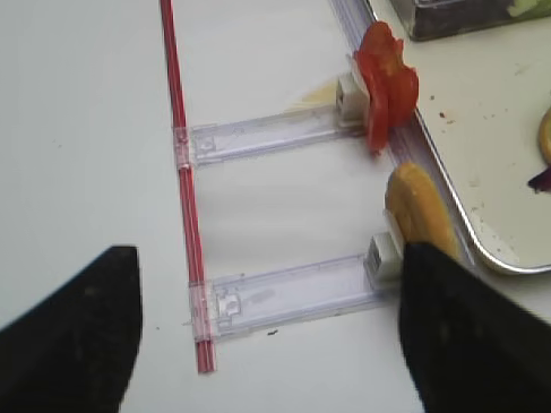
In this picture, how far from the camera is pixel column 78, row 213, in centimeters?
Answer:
Approx. 41.7 centimeters
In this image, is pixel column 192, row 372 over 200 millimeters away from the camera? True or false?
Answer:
True
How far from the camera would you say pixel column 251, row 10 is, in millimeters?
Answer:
Approx. 521 millimeters
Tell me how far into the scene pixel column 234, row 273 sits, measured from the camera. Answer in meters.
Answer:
Approx. 0.386 meters
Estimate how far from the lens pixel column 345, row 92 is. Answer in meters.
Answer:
Approx. 0.406 meters
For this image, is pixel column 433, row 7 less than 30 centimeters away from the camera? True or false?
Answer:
False
